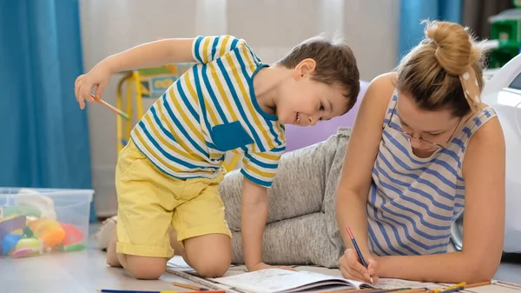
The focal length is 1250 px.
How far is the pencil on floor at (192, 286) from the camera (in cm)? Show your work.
Endpoints: (172, 282), (207, 290)
Real size: about 7.8 cm
Size in the image = sqrt((207 - 172)^2 + (290 - 282)^2) = 36 px
Depth = focal length * real size / size in the image = 1250 * 7.8 / 36 = 270.8 cm
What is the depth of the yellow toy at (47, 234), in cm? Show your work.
Endpoints: (37, 218), (57, 245)
Real size: about 9.6 cm
Size in the image = sqrt((57 - 37)^2 + (245 - 218)^2) = 34 px
Depth = focal length * real size / size in the image = 1250 * 9.6 / 34 = 352.9 cm
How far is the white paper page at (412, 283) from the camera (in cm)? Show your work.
Endpoints: (375, 283), (443, 286)
Real size: about 14.6 cm
Size in the image = sqrt((443 - 375)^2 + (286 - 283)^2) = 68 px
Depth = focal length * real size / size in the image = 1250 * 14.6 / 68 = 268.4 cm
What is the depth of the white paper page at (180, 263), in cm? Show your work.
Endpoints: (166, 265), (193, 269)
Real size: about 6.8 cm
Size in the image = sqrt((193 - 166)^2 + (269 - 265)^2) = 27 px
Depth = focal length * real size / size in the image = 1250 * 6.8 / 27 = 314.8 cm
